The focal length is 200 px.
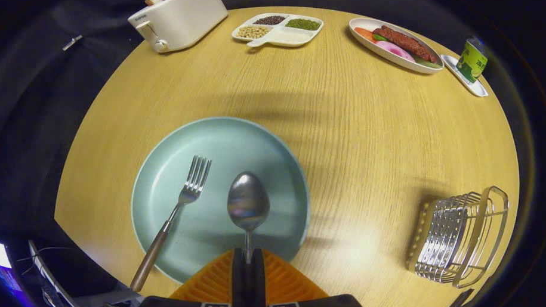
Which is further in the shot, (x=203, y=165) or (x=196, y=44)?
(x=196, y=44)

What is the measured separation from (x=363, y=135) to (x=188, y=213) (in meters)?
0.224

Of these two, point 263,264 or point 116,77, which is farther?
point 116,77

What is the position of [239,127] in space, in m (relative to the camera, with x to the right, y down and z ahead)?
(-0.036, -0.033, 0.210)

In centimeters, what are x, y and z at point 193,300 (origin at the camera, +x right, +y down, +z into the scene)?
(-3.5, 7.8, 6.0)

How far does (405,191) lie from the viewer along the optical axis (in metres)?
0.178

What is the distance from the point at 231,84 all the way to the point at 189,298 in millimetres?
290

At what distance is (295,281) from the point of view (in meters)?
0.085

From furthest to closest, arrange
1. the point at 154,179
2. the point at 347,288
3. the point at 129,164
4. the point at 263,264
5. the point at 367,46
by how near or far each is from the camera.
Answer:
the point at 367,46 → the point at 129,164 → the point at 154,179 → the point at 347,288 → the point at 263,264

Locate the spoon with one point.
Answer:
(248, 204)

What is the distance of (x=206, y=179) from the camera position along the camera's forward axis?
206mm

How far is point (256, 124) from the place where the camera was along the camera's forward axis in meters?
0.198

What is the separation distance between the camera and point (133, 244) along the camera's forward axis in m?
0.187

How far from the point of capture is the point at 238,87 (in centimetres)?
26.6

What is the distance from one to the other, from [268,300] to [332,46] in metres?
0.397

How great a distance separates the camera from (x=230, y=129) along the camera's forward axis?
0.215 metres

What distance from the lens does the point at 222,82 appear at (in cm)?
27.6

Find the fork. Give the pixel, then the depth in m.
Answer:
[191, 191], 0.201 m

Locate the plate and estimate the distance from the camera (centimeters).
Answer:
[222, 150], 21.6 centimeters

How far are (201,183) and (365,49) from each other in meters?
0.377

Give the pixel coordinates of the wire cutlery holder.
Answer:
[460,236]
